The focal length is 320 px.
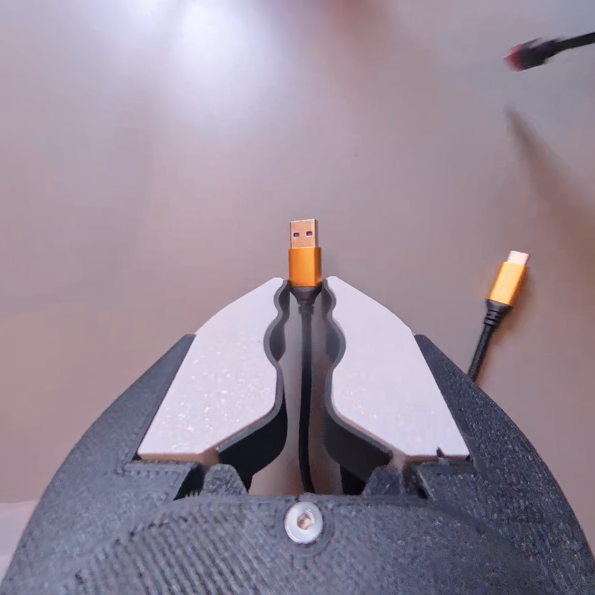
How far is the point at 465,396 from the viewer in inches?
2.93

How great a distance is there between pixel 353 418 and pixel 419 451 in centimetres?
1.5

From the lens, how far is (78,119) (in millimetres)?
177

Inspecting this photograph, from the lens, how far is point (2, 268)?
0.563 ft

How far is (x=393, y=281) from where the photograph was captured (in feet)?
0.535

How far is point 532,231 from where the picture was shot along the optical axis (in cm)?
16.1

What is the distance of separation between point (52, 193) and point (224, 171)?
0.302ft

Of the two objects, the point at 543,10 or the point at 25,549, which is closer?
the point at 25,549

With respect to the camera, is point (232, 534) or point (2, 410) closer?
point (232, 534)

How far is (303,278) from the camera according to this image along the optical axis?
0.452 feet

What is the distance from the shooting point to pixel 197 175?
0.563ft

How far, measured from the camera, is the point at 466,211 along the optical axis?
0.538 ft

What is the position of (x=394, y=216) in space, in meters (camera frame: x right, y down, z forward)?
(0.051, -0.042, 0.165)

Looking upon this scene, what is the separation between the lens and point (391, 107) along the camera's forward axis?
170 mm

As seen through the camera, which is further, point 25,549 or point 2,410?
point 2,410

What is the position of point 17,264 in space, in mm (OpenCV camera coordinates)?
(-146, -17, 171)

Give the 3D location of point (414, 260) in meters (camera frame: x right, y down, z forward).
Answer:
(0.060, -0.019, 0.163)

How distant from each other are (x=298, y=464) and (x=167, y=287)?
112 mm

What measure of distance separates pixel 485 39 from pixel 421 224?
0.105 m

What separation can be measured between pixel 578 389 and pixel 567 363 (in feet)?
0.045

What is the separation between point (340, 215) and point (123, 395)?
129mm
